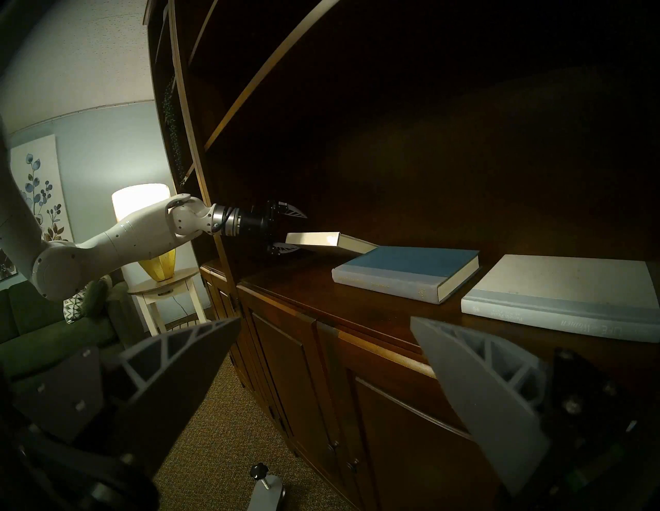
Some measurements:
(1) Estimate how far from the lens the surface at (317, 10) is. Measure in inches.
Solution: 9.4 inches.
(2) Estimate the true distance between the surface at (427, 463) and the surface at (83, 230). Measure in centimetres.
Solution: 306.7 centimetres.
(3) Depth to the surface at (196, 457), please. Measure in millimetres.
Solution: 950 millimetres.
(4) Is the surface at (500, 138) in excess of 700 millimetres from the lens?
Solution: No.
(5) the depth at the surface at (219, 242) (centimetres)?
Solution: 74.2 centimetres.
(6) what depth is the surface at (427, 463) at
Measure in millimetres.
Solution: 292 millimetres.
